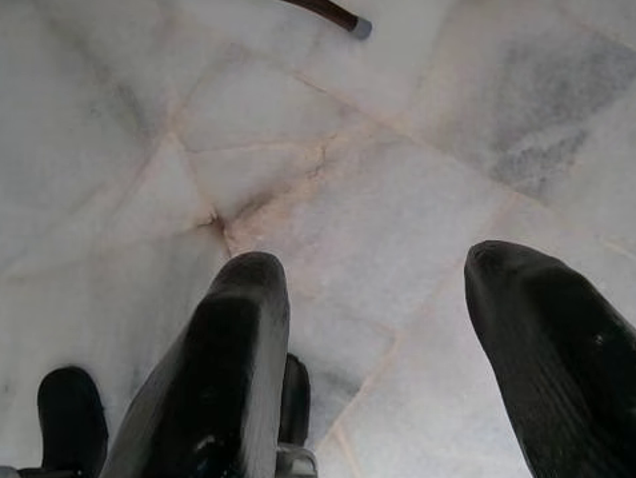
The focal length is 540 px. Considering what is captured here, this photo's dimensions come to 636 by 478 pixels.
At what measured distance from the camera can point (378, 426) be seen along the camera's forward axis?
63.7cm

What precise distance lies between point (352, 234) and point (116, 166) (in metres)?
0.316

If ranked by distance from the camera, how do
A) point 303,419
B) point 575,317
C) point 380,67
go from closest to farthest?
point 575,317 → point 303,419 → point 380,67

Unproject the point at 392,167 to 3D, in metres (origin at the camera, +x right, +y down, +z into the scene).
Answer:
(0.095, -0.090, 0.677)

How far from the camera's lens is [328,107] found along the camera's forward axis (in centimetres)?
69.1

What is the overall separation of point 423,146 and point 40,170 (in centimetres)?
49.5

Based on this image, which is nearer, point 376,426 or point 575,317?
point 575,317

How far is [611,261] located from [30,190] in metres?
0.736

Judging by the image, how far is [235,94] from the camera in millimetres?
699

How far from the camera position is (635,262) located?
65.3 cm

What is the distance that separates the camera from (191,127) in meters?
0.696

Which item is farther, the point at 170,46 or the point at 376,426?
the point at 170,46

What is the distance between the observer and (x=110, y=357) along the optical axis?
660mm

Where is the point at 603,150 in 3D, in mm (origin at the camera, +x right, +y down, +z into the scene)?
(361, -112, 670)

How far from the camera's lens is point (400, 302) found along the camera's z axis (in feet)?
2.150

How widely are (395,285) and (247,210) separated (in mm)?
205

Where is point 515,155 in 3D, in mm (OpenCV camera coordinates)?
(250, -105, 673)

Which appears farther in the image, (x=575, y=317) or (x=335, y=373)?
(x=335, y=373)

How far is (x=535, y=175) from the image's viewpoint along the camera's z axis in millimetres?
669

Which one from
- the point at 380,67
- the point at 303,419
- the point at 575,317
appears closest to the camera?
the point at 575,317

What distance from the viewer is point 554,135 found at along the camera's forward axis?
2.214ft

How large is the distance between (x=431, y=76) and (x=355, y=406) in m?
0.422

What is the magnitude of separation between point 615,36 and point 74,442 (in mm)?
836
